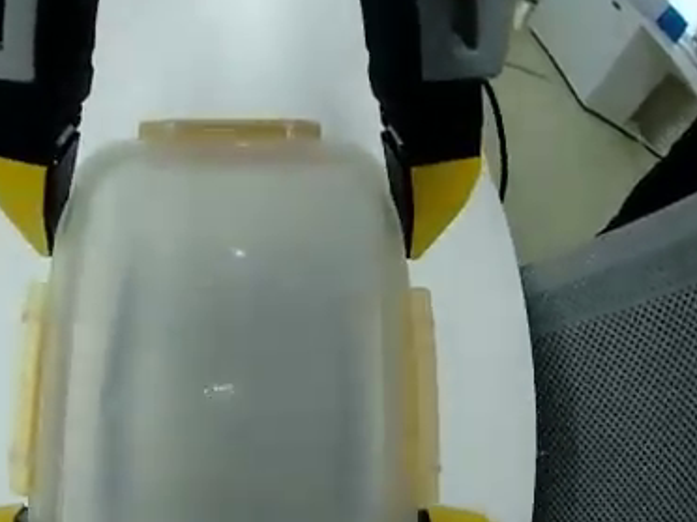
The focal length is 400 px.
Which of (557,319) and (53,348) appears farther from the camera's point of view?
(557,319)

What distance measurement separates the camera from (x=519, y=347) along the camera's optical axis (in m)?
0.210

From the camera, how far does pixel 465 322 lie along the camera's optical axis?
0.674ft

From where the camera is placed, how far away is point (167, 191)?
0.451ft

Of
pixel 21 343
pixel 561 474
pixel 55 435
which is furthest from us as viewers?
pixel 561 474

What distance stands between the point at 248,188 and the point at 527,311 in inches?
7.27

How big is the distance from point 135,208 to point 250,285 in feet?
0.172

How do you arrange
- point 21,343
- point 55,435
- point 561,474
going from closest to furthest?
point 55,435
point 21,343
point 561,474

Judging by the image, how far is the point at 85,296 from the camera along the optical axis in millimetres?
117

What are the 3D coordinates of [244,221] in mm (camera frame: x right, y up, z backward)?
(-38, 15, -143)

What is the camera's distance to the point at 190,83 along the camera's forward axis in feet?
0.765

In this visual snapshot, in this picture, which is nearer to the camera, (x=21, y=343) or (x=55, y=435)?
(x=55, y=435)

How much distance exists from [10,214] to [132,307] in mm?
54

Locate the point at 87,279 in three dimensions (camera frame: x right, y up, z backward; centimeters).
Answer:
(-9.2, -0.4, -11.9)

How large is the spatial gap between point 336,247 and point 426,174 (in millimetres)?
54

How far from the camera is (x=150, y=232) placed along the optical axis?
0.430 feet

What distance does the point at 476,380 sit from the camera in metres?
0.193

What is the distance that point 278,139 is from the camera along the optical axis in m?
0.161

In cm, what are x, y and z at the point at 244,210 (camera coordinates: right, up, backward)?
(-3.8, 1.9, -14.4)

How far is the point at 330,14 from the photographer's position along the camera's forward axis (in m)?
0.307

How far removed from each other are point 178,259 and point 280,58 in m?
0.197

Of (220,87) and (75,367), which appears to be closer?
(75,367)
